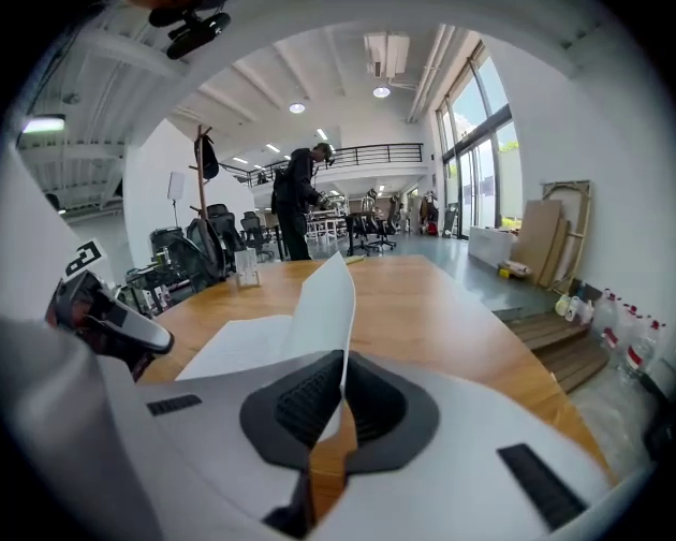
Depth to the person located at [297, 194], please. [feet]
4.5
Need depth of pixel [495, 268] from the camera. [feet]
5.5
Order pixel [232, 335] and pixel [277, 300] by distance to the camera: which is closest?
pixel [232, 335]
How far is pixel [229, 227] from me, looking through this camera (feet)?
7.1
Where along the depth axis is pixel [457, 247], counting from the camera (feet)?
9.6
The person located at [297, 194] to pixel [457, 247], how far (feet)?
10.8
